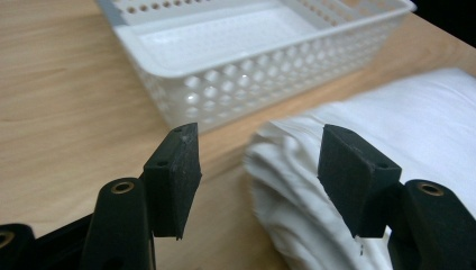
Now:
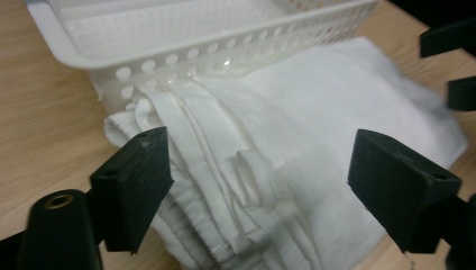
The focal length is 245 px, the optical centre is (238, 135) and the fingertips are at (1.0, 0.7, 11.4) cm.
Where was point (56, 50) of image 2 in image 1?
[143, 61]
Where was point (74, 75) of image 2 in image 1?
[130, 85]
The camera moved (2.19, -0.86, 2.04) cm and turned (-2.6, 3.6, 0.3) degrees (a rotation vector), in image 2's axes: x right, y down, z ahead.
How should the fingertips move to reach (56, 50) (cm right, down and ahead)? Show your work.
Match in image 1: (143, 61)
Lens distortion: small
With the camera's turn undone = (143, 61) rotated by (2.6, -3.6, -0.3) degrees = (123, 47)
Shift in x = 123 - 56 = 67 px
Pixels from centre = 123 - 238 = -115 px
Depth = (focal length * move right - pixels from centre * move ahead) / shift = (245 * 2.19 - (-115) * 2.04) / 67 = (536.55 - (-234.6)) / 67 = 771.15 / 67 = 11.5 cm
Right of the camera = (x - centre x) * depth / focal length = (56 - 238) * 11.5 / 245 = -8.5 cm
Down from the camera = (y - centre y) * depth / focal length = (50 - 135) * 11.5 / 245 = -4.0 cm
Offset = (right, down, depth) - fingertips = (-8.5, -4.0, 11.5) - (1.0, 0.7, 11.4) = (-9.5, -4.7, 0.1) cm
Between the fingers? no
